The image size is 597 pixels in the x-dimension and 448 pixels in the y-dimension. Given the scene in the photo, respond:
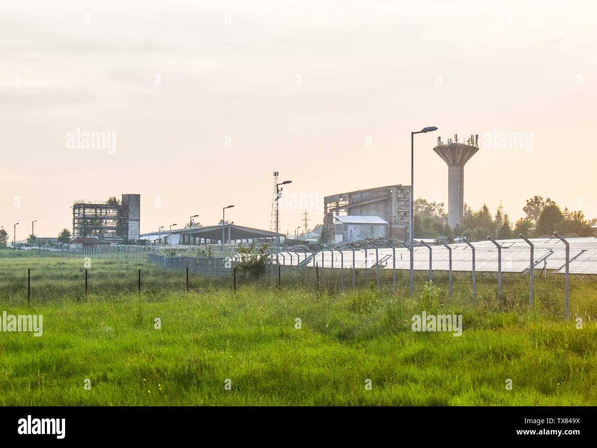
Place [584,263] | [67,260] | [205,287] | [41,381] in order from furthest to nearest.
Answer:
1. [67,260]
2. [205,287]
3. [584,263]
4. [41,381]

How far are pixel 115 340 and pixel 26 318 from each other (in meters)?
5.53

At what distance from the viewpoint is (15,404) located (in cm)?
831

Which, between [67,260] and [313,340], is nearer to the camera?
[313,340]

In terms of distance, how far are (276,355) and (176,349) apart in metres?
2.42

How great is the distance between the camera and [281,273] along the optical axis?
34.4 metres

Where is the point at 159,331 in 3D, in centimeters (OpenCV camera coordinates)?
(-372, 288, 1407)

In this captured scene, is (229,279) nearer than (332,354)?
No

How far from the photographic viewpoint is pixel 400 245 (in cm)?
5112

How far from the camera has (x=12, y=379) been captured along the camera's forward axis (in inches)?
381

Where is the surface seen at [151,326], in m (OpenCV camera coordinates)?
(-4.18, 2.92, 14.97)

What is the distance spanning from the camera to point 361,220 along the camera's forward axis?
77309 mm

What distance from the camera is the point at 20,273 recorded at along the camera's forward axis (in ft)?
133

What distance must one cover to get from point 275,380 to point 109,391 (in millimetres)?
2765

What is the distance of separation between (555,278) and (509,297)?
458 centimetres

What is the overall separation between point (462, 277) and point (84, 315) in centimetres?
1793

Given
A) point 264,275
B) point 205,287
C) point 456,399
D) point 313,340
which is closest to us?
point 456,399

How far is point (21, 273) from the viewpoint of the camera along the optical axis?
4048 centimetres

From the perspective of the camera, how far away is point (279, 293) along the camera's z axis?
2191cm

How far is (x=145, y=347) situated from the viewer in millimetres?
12064

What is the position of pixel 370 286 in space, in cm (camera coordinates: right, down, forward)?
(290, 249, 2108)

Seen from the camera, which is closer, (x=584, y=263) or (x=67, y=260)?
(x=584, y=263)

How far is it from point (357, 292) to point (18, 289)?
17466mm
